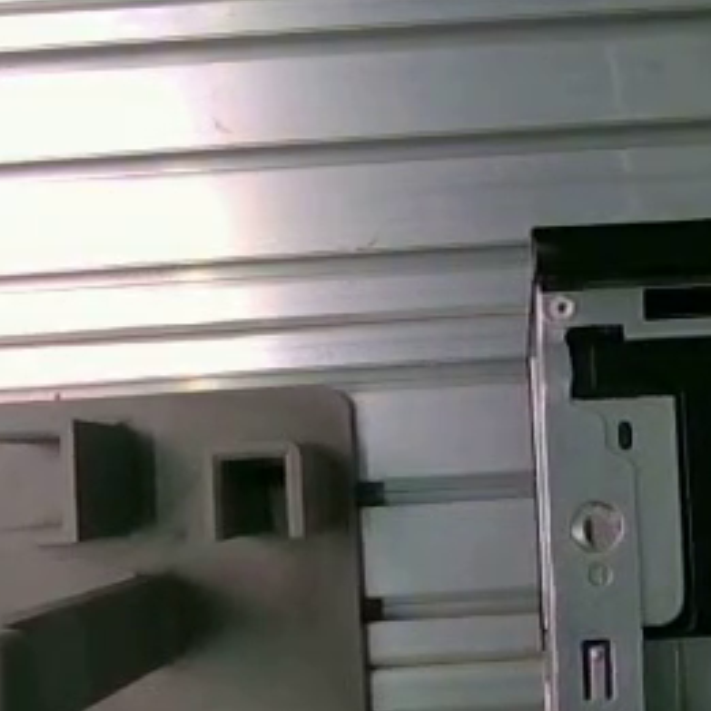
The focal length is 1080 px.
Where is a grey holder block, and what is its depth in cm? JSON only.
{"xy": [96, 459], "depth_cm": 34.4}
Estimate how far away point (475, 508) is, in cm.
37.4
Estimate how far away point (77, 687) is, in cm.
28.2
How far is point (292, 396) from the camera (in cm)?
37.2
